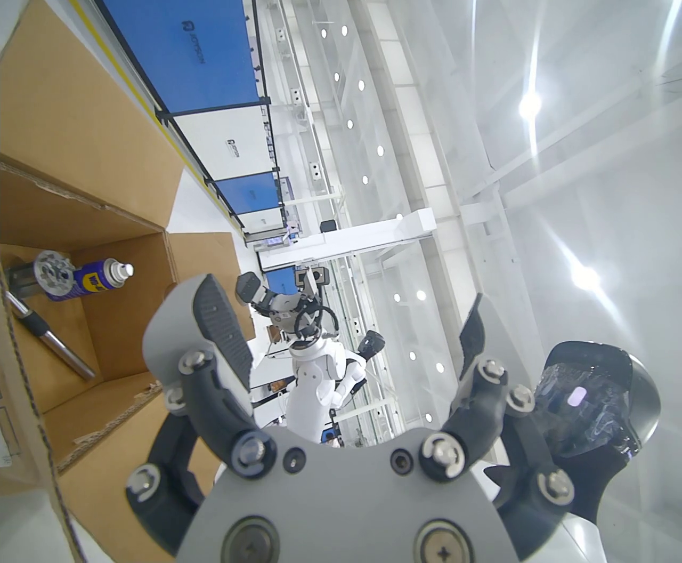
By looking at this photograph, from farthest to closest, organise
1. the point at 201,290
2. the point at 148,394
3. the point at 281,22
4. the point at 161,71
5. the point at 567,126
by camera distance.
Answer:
the point at 281,22 > the point at 567,126 > the point at 161,71 > the point at 148,394 > the point at 201,290

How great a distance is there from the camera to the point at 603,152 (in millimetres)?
2698

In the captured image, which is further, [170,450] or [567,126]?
[567,126]

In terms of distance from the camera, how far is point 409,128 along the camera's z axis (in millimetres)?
4849

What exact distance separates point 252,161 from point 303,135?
353.7cm

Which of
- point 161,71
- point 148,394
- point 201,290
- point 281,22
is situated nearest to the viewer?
point 201,290

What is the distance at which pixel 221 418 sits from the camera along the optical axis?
66 millimetres

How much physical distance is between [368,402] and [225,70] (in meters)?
7.01

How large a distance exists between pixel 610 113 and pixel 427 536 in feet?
13.98

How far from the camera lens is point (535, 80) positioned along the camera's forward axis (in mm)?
3086

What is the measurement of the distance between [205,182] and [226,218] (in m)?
0.93

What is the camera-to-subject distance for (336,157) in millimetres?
6727

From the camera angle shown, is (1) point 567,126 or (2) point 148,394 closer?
(2) point 148,394

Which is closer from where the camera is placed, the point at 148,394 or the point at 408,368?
the point at 148,394

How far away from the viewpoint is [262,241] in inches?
229.67

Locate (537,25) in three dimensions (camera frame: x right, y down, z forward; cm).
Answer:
(235.2, -320.1, 279.0)

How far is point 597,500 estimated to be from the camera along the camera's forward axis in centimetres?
32.3

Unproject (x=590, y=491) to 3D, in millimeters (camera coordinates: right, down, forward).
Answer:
(355, 310, 328)

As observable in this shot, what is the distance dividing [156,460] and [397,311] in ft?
22.52

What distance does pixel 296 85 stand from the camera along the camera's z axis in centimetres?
600.1

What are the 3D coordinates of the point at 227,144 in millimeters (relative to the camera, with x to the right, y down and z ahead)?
(-1467, -1662, 3006)

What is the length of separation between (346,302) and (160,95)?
5788 millimetres

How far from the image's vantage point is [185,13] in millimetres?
1625
